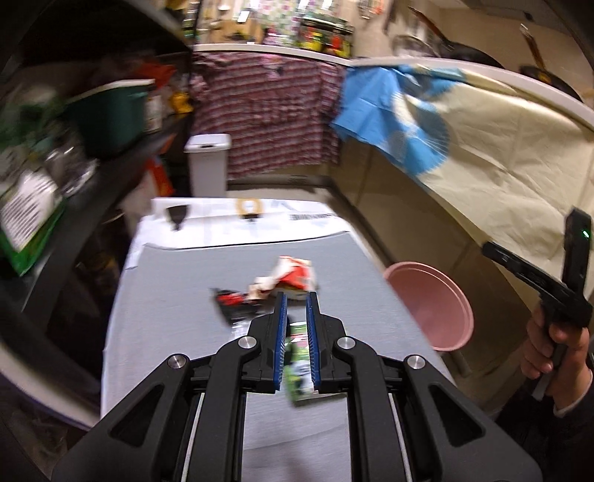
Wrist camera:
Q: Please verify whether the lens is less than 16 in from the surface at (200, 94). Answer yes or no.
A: no
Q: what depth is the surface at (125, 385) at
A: approximately 7.0 in
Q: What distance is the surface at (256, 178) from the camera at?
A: approximately 51.6 in
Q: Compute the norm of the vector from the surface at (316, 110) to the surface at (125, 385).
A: approximately 50.8 in
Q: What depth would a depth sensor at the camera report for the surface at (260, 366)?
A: approximately 2.6 in
